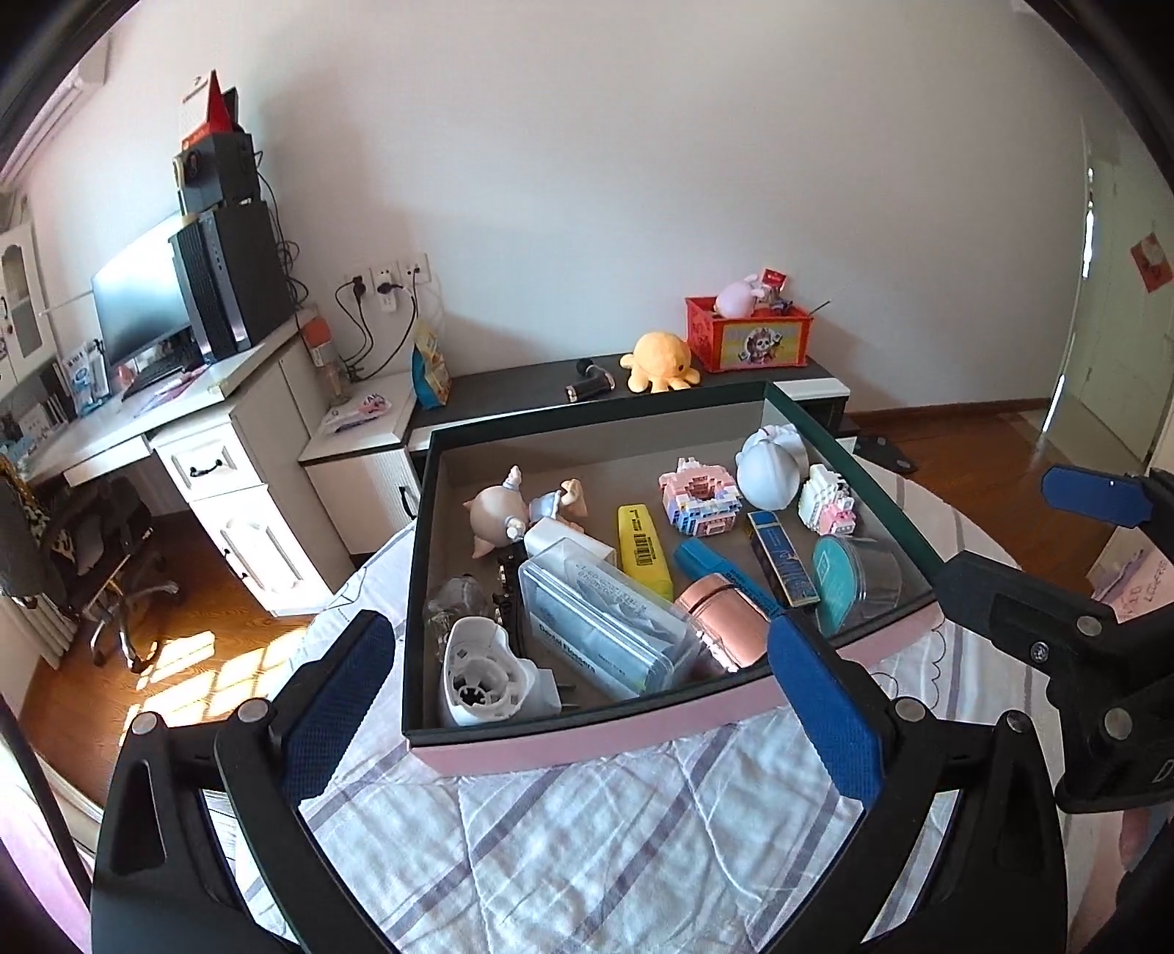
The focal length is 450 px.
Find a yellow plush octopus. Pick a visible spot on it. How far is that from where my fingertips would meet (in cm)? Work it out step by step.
Where the fingertips would meet: at (576, 601), depth ≈ 13.1 cm
Yellow plush octopus: at (658, 362), depth ≈ 107.3 cm
Forward = object depth - fingertip depth = 107.3 - 13.1 = 94.2 cm
Right of the fingertips ≈ 20.1 cm
Down from the fingertips ≈ -33.2 cm
Straight-line distance = sqrt(forward^2 + right^2 + down^2) = sqrt(94.2^2 + 20.1^2 + (-33.2)^2) = 101.9 cm
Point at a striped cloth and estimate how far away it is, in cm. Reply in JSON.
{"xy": [698, 842], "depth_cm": 15.0}
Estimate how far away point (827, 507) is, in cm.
26.4
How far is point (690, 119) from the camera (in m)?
0.927
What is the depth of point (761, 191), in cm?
106.6
